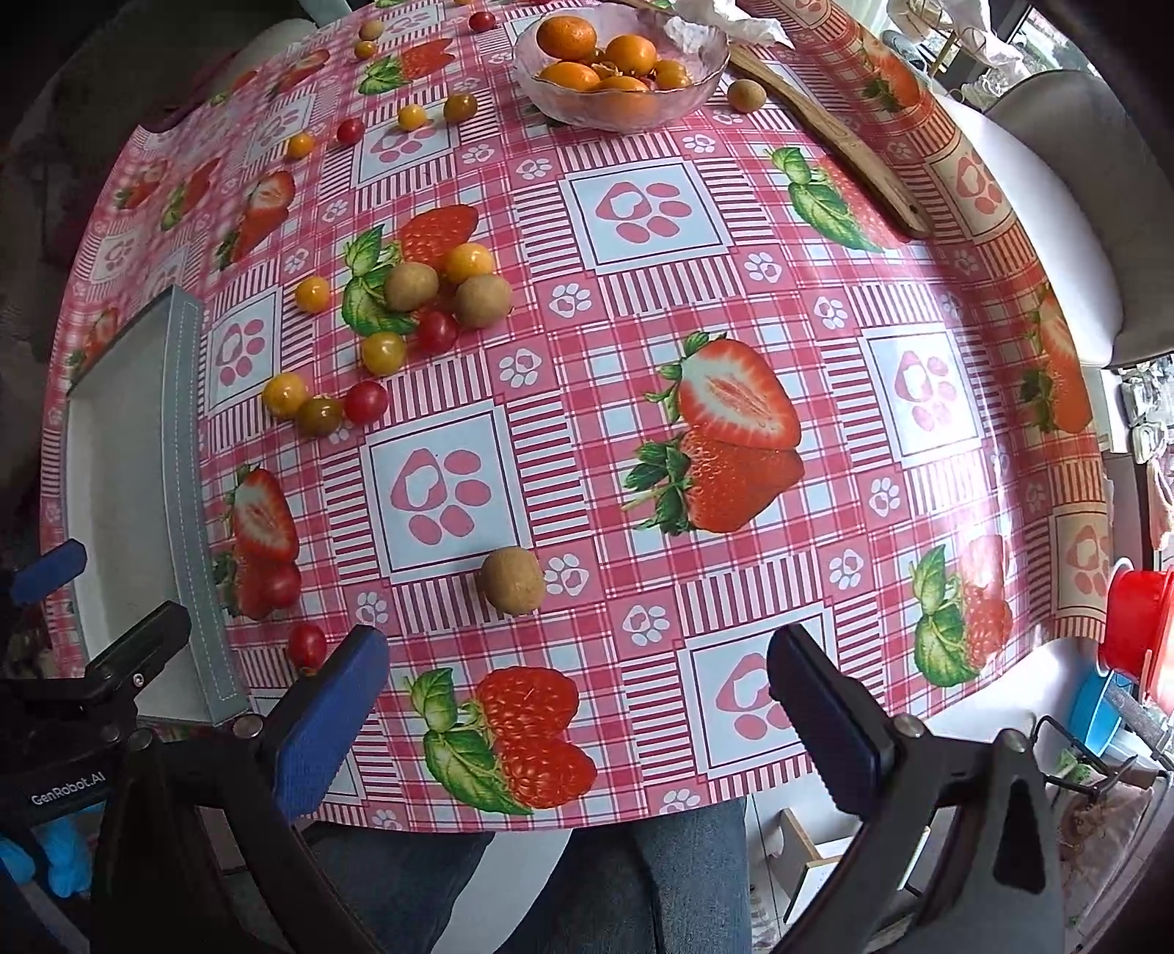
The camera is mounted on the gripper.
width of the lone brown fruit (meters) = 0.025
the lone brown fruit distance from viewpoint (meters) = 0.173
